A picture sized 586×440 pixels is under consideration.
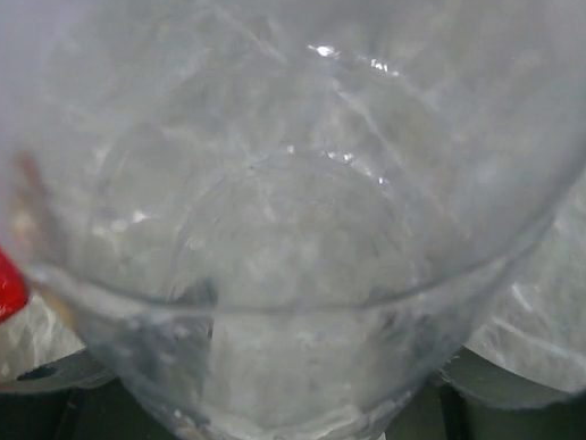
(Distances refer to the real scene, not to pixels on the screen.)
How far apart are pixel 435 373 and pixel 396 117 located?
28.2cm

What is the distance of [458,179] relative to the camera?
0.323m

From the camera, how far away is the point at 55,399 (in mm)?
61

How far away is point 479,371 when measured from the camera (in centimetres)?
8.1

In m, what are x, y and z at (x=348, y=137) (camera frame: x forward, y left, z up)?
(0.335, -0.042, 0.062)

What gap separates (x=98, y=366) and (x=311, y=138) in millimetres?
272

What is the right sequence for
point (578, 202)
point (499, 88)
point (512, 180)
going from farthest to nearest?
point (499, 88) > point (512, 180) > point (578, 202)

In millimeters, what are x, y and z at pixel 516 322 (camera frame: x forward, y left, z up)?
(280, -146, -67)

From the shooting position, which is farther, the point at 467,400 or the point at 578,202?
the point at 578,202

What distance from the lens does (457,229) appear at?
0.312 meters

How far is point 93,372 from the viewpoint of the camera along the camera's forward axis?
0.265ft

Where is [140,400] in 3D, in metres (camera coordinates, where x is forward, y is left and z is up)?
(0.089, 0.031, -0.037)

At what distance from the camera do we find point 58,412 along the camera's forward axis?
62mm

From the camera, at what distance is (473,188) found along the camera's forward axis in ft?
1.054

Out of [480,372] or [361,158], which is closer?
[480,372]

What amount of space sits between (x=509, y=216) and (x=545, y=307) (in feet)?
0.232

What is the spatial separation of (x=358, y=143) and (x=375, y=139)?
13mm

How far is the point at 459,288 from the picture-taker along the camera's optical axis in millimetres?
302

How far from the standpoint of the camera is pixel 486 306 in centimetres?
29.3

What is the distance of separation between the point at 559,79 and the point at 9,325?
20.33 inches

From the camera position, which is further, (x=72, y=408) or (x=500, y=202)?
(x=500, y=202)

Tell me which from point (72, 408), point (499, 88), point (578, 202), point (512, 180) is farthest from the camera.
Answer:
point (499, 88)

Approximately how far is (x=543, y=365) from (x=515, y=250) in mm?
81
